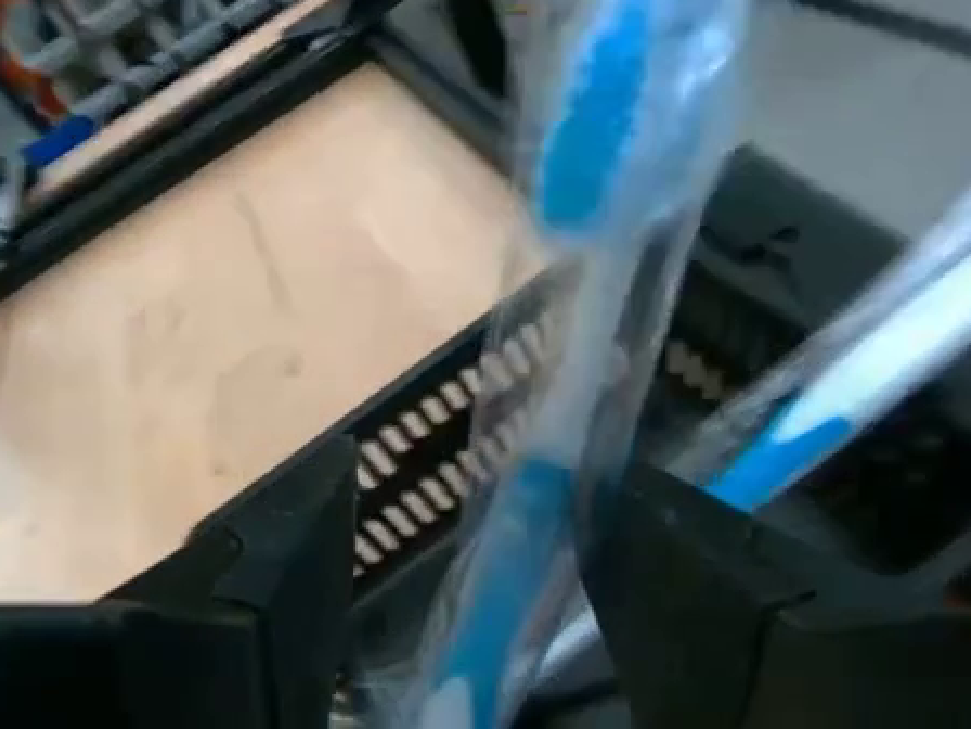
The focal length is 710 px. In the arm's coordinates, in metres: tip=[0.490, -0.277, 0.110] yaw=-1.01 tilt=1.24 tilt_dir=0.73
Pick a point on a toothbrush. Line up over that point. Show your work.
Toothbrush: pixel (963, 304)
Where the gripper would land: (608, 693)
Gap right in the picture ≈ 0.087 m
Gap up in the picture ≈ 0.030 m
Picture right, in the arm's axes = (cos(yaw), sin(yaw)) = (cos(-1.01), sin(-1.01)) = (0.532, -0.847)
Picture up, in the arm's axes = (-sin(yaw), cos(yaw)) = (0.847, 0.532)
Move = gap right · picture right + gap up · picture up = 0.087 · (0.532, -0.847) + 0.030 · (0.847, 0.532) = (0.072, -0.058) m
Target = tip + move = (0.490, -0.277) + (0.072, -0.058) = (0.562, -0.335) m
Length of the move = √(0.072² + (-0.058)²) = 0.092 m
Lined up before moving (within 0.02 m)? 0.092 ≥ 0.02, so no
